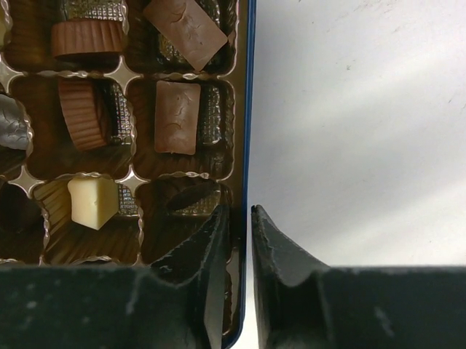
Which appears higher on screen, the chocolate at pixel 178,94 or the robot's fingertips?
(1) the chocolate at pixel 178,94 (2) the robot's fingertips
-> 1
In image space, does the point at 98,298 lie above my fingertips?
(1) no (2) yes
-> 1
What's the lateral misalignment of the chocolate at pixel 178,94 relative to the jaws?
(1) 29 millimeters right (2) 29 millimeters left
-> 2
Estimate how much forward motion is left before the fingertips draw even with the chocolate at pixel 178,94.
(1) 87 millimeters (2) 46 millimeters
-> 2
